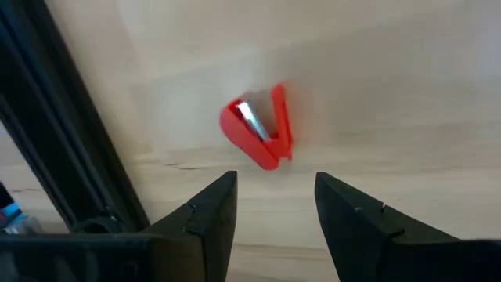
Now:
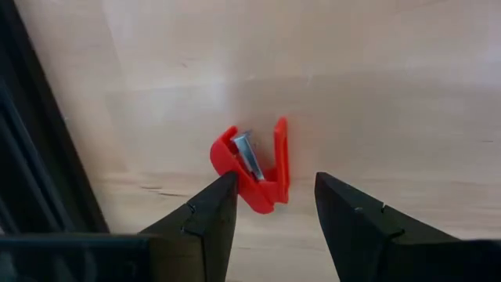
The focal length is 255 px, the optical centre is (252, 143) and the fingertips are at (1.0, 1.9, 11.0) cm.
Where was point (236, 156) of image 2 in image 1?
[241, 120]
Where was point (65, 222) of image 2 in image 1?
[108, 202]
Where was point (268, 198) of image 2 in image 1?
[274, 154]
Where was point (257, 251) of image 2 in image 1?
[267, 211]
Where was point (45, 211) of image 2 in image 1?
[91, 194]
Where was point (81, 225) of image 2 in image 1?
[119, 204]
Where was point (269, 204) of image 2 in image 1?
[275, 160]
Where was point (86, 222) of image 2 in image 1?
[124, 202]
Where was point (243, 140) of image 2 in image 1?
[245, 105]
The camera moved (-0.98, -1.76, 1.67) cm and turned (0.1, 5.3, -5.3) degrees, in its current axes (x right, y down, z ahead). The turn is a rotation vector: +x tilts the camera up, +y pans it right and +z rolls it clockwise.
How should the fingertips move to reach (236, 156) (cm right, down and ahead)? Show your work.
Same point in image 1: (241, 120)
Lens distortion: small
Corrected for the turn = (241, 120) rotated by (-0.1, -5.3, 5.3) degrees = (219, 118)
Parallax in y = 118 − 156 = -38 px
Pixels from centre = 118 − 143 = -25 px
Depth = (focal length × move down − pixels from centre × move ahead) / parallax = (255 × (-1.76) − (-25) × 1.67) / (-38) = (-448.8 − (-41.75)) / (-38) = -407.05 / (-38) = 10.7 cm
Right of the camera = (x − centre x) × depth / focal length = (236 − 252) × 10.7 / 255 = -0.7 cm
Down from the camera = (y − centre y) × depth / focal length = (156 − 143) × 10.7 / 255 = 0.5 cm
From the fingertips = (right, down, depth) − fingertips = (-0.7, 0.5, 10.7) − (1.0, 1.9, 11.0) = (-1.7, -1.4, -0.3) cm
Is that point where the fingertips would close? maybe
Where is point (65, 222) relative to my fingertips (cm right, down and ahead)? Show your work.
Same point in image 1: (108, 202)
Lens distortion: small
Corrected for the turn = (108, 202) rotated by (-0.1, -5.3, 5.3) degrees = (70, 191)
Parallax in y = 191 − 222 = -31 px
Pixels from centre = 191 − 143 = 48 px
Depth = (focal length × move down − pixels from centre × move ahead) / parallax = (255 × (-1.76) − 48 × 1.67) / (-31) = (-448.8 − 80.16) / (-31) = -528.96 / (-31) = 17.1 cm
Right of the camera ≈ -12.8 cm
Down from the camera ≈ 5.4 cm
From the fingertips = (right, down, depth) − fingertips = (-12.8, 5.4, 17.1) − (1.0, 1.9, 11.0) = (-13.8, 3.5, 6.1) cm
Is that point where the fingertips would close? no
